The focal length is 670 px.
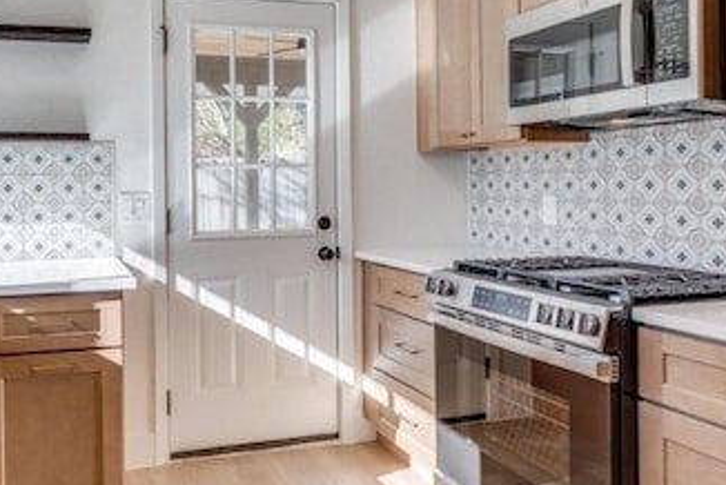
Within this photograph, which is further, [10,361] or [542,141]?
[542,141]

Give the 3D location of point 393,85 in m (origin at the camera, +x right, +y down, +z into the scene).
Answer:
(0.12, -0.74, 3.17)

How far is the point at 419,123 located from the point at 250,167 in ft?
2.78

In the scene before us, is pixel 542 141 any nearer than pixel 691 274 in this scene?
No

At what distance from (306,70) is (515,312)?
148 centimetres

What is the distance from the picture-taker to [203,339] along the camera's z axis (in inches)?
111

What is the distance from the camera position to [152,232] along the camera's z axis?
270cm

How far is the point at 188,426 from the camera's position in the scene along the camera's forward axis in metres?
2.84

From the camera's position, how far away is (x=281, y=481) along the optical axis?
8.98ft

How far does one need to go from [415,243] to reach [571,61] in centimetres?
125

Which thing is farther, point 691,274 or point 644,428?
point 691,274

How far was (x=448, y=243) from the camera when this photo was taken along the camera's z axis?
3354 millimetres

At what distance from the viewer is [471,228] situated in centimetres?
340

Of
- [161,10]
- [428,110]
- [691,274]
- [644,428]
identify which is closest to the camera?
[644,428]

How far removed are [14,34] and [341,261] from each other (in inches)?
66.4

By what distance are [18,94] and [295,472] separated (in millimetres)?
1892

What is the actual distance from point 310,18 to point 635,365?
1927mm

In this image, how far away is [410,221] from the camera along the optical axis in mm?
3265

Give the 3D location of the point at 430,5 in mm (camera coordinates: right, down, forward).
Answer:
(291, -1075, 3071)

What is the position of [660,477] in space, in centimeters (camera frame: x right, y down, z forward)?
(67, 54, 181)

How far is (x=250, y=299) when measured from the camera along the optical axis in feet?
9.59

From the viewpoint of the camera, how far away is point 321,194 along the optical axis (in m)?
3.05

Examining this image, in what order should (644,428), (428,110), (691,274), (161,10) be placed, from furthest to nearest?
(428,110) > (161,10) > (691,274) > (644,428)
